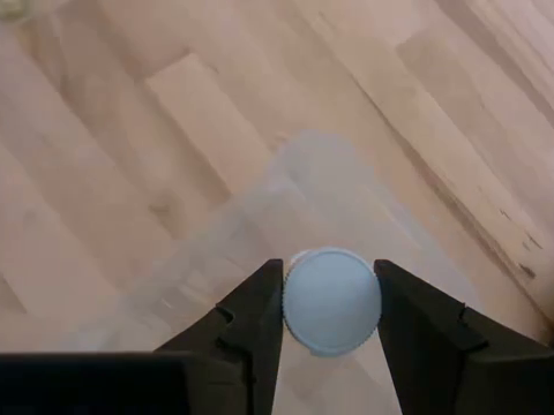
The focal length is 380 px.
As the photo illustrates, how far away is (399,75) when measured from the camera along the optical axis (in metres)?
0.307

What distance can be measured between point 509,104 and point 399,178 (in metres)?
0.133

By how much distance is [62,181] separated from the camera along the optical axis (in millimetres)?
252

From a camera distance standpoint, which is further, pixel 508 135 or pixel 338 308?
pixel 508 135

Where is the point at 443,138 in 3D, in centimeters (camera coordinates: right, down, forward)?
(13.9, -5.7, 30.2)

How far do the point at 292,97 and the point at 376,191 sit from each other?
0.098 m

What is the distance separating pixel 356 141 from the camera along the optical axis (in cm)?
29.0

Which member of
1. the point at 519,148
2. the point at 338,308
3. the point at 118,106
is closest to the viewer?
the point at 338,308

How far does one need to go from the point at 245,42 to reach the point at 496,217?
24.7 cm

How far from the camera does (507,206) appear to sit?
29.9 centimetres

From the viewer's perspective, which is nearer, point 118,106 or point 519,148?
point 118,106

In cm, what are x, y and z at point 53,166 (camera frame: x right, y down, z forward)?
(-14.7, -2.7, 25.2)

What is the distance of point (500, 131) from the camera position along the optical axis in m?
0.312

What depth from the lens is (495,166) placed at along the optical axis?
11.99 inches

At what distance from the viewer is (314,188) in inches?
10.90

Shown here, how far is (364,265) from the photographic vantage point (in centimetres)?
9.8

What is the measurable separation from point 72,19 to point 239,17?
0.395 ft
